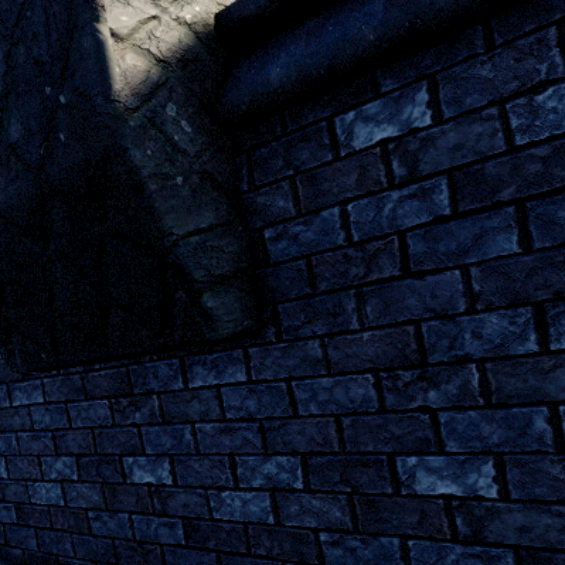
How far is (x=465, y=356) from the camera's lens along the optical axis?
53.5 inches

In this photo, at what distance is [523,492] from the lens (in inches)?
49.6

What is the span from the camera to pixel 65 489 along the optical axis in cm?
271

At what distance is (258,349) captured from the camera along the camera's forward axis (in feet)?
6.08

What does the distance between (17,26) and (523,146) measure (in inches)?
66.2

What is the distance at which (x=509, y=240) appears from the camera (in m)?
1.28

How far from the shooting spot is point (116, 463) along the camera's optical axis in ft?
7.96

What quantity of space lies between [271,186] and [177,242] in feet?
1.46

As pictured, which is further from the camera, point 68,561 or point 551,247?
point 68,561

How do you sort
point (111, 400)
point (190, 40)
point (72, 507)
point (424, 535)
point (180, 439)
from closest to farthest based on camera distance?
point (424, 535), point (190, 40), point (180, 439), point (111, 400), point (72, 507)

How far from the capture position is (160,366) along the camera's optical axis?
219 cm

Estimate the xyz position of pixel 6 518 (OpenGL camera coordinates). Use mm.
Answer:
(-1755, -1542, -3120)

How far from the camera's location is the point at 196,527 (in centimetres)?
211

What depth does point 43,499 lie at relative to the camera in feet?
9.35

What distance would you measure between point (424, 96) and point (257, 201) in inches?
28.6

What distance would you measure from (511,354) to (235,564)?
1.54 meters

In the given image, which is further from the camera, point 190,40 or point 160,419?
point 160,419

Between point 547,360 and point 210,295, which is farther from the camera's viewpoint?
point 210,295

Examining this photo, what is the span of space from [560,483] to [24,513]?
311 cm

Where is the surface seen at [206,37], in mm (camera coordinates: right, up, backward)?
(-275, 935, -1890)

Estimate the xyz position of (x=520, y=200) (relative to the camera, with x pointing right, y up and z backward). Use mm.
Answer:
(698, 240, -1258)

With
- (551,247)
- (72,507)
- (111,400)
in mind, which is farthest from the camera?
(72,507)

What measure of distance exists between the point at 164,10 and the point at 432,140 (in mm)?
1051
